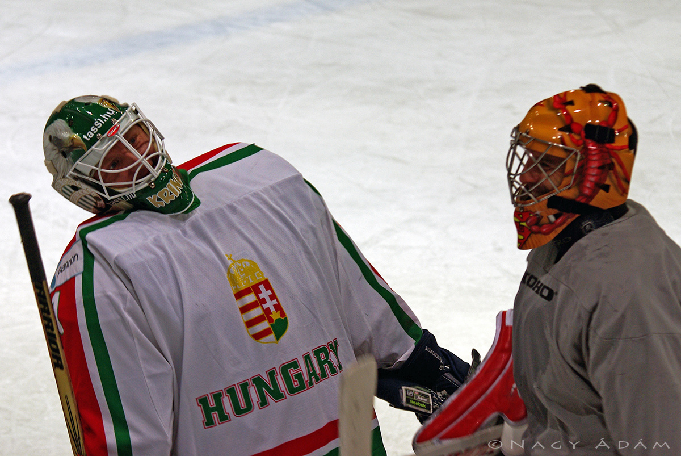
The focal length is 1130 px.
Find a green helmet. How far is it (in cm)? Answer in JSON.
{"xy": [112, 158], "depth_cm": 209.3}
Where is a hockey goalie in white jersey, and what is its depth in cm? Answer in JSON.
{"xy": [217, 296], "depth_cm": 204.9}
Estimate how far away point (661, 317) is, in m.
1.758
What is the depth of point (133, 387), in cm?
194.7
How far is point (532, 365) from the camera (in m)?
1.922
